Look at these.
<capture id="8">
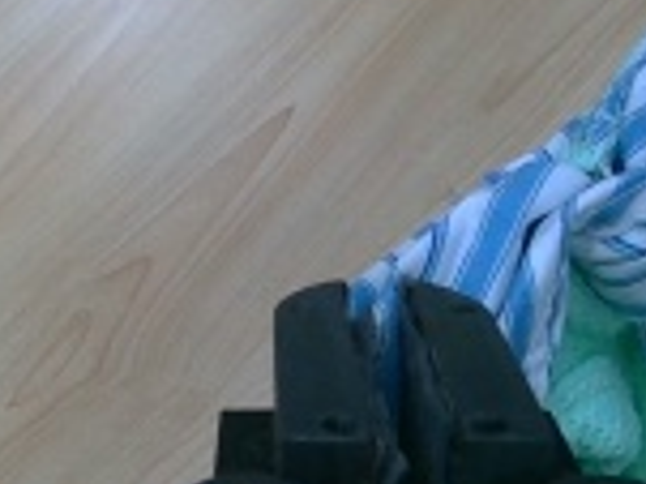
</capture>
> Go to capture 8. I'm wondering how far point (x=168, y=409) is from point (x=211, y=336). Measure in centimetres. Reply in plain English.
Straight-line distance, point (x=211, y=336) to point (x=168, y=409): 2.5cm.
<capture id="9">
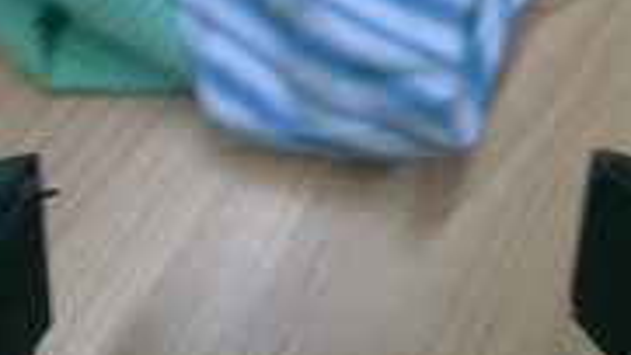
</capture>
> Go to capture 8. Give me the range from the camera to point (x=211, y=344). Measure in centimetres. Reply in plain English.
Point (x=211, y=344) is at a depth of 27.1cm.
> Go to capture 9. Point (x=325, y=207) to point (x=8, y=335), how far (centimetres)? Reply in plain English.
The Euclidean distance from point (x=325, y=207) to point (x=8, y=335) measures 7.6cm.
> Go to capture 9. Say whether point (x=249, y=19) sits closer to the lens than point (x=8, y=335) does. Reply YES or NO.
NO.
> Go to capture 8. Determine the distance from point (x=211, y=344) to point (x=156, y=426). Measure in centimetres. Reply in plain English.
The direct distance between point (x=211, y=344) and point (x=156, y=426) works out to 2.9cm.
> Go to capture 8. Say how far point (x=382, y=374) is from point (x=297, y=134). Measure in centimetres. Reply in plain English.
Point (x=382, y=374) and point (x=297, y=134) are 21.8cm apart.
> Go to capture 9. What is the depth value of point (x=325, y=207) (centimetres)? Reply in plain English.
Point (x=325, y=207) lies at roughly 14.7cm from the camera.
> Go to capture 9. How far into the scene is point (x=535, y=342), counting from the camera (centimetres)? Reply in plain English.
The distance from the camera to point (x=535, y=342) is 14.0cm.
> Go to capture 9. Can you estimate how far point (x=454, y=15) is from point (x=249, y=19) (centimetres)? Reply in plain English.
A string stretched from point (x=249, y=19) to point (x=454, y=15) would measure 3.7cm.
